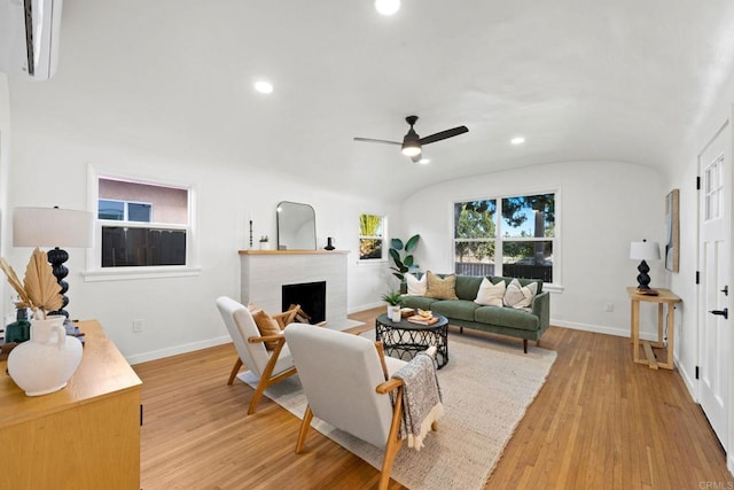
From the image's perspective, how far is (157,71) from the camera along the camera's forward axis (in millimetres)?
2439

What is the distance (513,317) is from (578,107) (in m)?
2.45

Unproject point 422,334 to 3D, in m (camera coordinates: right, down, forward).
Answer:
(0.73, 1.18, 4.07)

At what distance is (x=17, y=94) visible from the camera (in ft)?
8.22

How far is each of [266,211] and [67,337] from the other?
3574 millimetres

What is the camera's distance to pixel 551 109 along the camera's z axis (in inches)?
125

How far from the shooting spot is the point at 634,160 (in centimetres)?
439

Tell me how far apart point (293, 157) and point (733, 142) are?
411 cm

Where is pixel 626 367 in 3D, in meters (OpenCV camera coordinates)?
(2.86, 1.35, 3.41)

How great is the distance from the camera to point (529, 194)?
18.0 ft

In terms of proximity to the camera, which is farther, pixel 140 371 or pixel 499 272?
pixel 499 272

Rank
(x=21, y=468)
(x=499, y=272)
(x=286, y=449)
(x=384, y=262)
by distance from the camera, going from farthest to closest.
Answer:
(x=384, y=262) → (x=499, y=272) → (x=286, y=449) → (x=21, y=468)

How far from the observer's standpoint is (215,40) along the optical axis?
2145 mm

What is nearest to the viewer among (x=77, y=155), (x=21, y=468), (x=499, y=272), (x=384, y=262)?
(x=21, y=468)

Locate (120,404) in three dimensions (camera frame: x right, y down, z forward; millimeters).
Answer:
(-977, 633, 1229)

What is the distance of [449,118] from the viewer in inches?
133

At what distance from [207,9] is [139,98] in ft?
4.43

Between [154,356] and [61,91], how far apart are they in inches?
108

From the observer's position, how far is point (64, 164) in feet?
10.0

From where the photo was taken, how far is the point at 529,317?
386 centimetres

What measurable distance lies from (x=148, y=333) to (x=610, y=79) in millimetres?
5133

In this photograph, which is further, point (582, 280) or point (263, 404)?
point (582, 280)

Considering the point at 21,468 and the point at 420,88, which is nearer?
the point at 21,468
